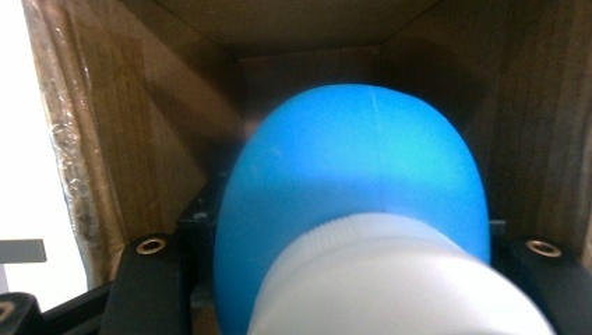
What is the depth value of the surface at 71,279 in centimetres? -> 26
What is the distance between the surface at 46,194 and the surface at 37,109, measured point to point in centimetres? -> 7
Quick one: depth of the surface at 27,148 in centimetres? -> 24
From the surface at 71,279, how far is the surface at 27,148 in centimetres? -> 12
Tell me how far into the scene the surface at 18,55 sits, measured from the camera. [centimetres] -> 22
